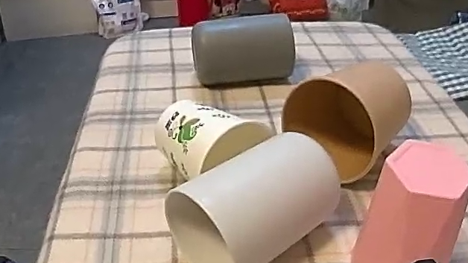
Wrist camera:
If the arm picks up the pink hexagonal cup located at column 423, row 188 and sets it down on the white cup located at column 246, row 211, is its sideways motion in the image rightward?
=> no
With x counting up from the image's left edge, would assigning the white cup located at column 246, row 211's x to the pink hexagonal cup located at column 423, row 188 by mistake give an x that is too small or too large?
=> too small
